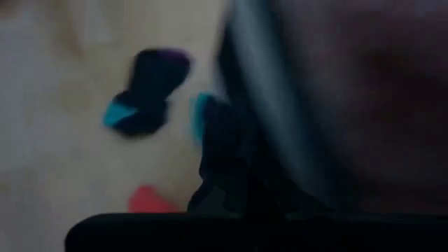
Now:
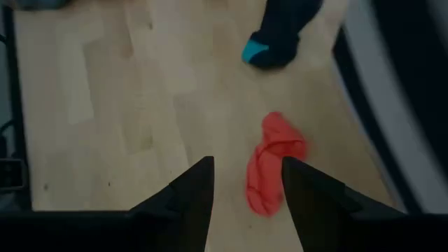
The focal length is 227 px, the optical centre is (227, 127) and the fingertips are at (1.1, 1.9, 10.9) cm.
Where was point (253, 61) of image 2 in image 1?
[119, 127]
